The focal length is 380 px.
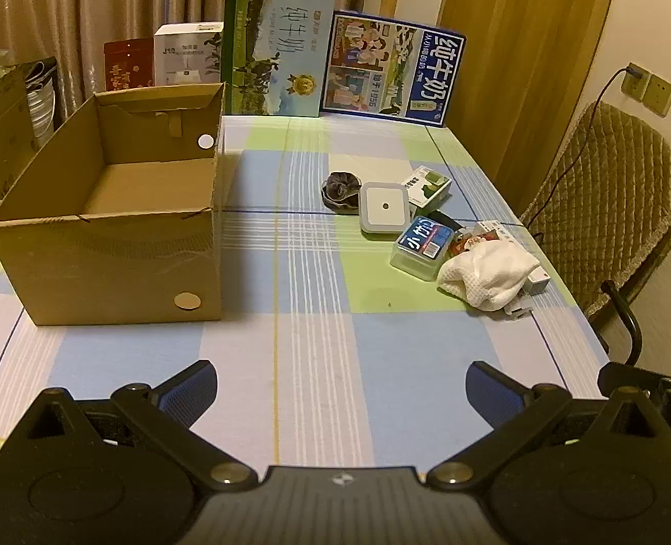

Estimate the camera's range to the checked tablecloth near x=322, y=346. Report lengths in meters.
0.352

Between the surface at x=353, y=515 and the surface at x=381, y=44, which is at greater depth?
surface at x=381, y=44

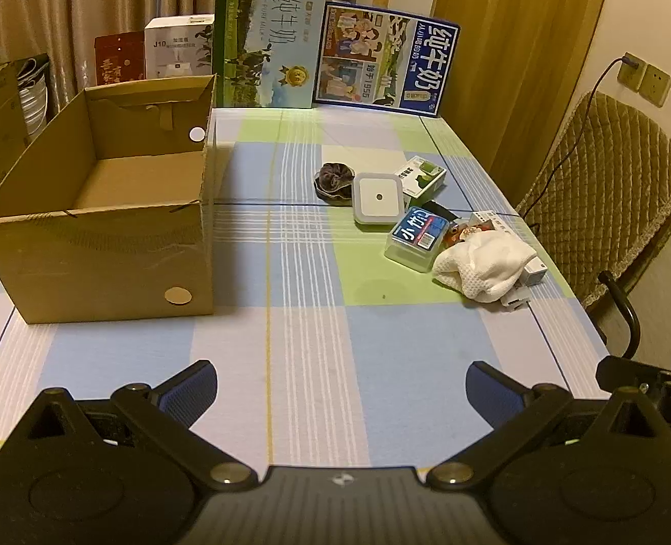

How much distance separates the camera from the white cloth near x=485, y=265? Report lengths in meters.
0.372

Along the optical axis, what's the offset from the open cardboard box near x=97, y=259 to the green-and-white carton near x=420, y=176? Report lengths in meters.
0.261

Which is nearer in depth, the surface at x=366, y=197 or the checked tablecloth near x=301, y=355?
checked tablecloth near x=301, y=355

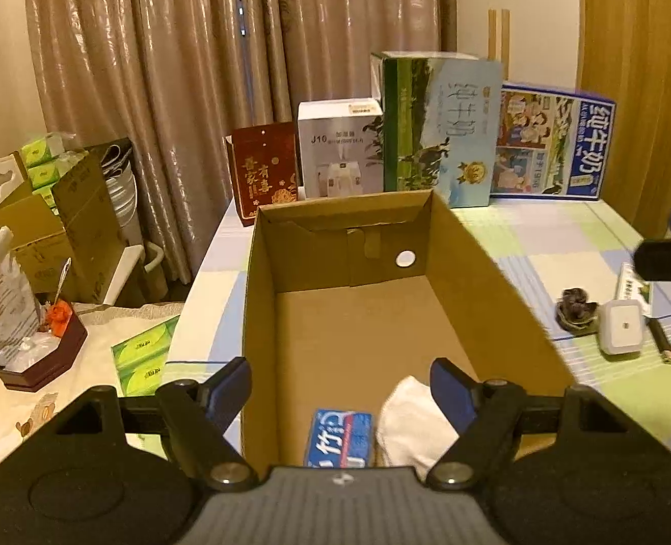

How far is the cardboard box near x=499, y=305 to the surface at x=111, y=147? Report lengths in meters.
1.444

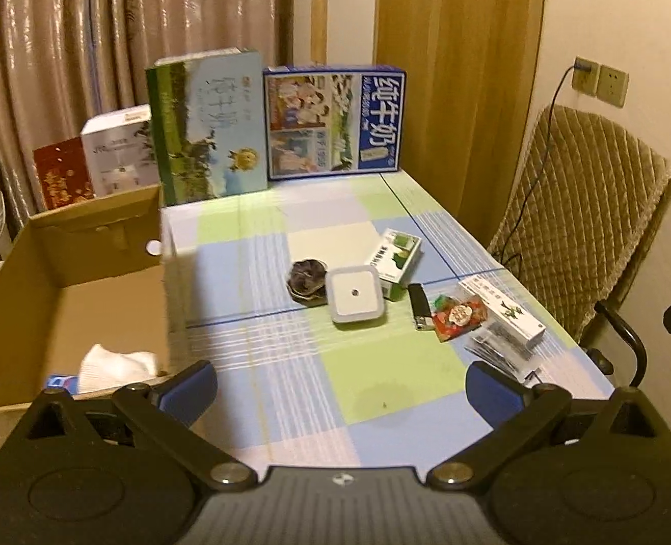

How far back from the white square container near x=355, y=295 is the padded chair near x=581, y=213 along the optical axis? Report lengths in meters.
0.329

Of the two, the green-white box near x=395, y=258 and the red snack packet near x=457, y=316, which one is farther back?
green-white box

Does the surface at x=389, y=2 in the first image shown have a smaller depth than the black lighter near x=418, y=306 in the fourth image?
No

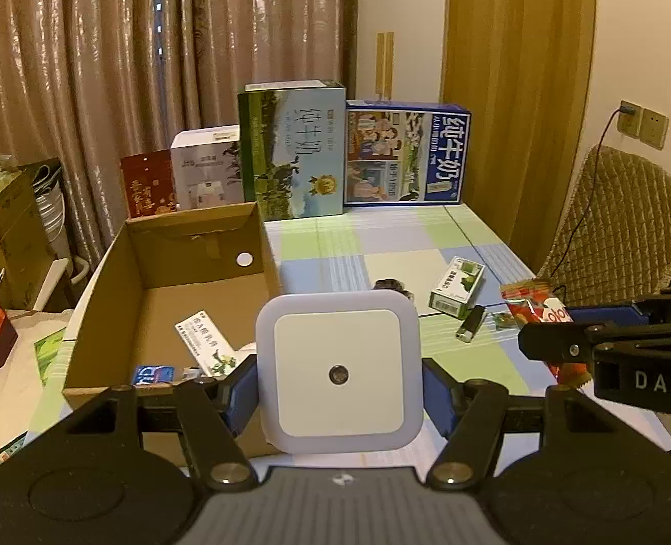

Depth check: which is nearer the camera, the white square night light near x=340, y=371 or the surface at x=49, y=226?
white square night light near x=340, y=371

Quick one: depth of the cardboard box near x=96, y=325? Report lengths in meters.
0.355

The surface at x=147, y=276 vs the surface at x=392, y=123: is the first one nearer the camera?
Yes

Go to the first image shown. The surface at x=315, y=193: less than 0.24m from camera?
No

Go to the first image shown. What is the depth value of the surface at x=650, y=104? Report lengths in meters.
0.626

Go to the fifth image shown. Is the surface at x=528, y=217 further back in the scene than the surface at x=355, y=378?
Yes

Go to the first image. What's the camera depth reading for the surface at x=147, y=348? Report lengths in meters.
0.317

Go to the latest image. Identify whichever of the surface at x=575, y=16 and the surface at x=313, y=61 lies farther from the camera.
surface at x=313, y=61

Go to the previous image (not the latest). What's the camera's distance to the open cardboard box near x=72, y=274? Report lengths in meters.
0.473

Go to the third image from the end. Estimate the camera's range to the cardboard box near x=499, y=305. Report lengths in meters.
0.311

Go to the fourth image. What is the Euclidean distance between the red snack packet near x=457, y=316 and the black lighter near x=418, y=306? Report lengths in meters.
0.055

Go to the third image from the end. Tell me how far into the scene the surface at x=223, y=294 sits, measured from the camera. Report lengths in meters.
0.508

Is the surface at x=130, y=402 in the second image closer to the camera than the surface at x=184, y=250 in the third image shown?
Yes

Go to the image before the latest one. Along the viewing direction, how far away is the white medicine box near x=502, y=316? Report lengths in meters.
0.424

